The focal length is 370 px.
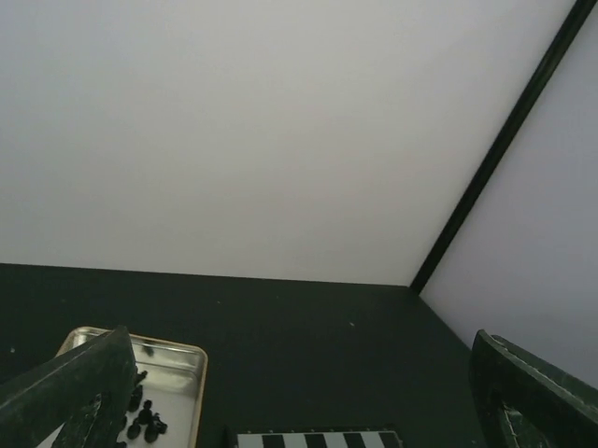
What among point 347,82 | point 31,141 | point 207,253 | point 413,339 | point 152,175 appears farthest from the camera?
point 413,339

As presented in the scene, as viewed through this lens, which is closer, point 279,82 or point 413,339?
point 279,82

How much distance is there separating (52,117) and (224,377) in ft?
1.581

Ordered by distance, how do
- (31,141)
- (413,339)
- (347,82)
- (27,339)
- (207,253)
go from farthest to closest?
(413,339), (207,253), (347,82), (31,141), (27,339)

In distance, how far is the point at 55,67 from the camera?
52.6 cm

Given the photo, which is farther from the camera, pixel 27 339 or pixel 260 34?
pixel 260 34

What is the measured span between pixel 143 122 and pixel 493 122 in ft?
2.639

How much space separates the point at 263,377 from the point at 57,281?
39.0 centimetres

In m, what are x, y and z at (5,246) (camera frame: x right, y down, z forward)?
(-0.509, 0.035, 0.625)

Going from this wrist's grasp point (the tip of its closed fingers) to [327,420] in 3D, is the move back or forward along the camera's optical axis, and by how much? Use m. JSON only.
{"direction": "forward", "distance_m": 0.470}

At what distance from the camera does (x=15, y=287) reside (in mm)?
584

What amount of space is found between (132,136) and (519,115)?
873mm

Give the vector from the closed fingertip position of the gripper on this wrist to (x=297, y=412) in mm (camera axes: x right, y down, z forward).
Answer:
(-4, 252, 464)

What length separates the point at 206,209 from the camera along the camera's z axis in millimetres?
733

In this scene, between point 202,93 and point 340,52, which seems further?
point 340,52

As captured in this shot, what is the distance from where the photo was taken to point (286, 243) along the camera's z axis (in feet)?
2.801

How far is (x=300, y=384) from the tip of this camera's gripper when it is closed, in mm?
564

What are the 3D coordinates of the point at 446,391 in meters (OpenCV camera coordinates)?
(0.290, 0.328, 0.720)

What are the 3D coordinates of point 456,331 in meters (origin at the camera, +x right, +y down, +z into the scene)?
(0.423, 0.285, 0.984)

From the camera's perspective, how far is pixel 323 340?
729mm

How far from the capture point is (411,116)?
31.64 inches

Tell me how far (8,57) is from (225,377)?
1.821 feet

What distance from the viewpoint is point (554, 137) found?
2.725 feet

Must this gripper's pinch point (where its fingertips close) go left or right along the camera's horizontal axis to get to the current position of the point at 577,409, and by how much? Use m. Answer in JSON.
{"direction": "right", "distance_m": 0.044}

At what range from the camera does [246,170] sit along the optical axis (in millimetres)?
722

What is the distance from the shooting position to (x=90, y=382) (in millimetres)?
76

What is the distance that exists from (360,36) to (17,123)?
58.3 cm
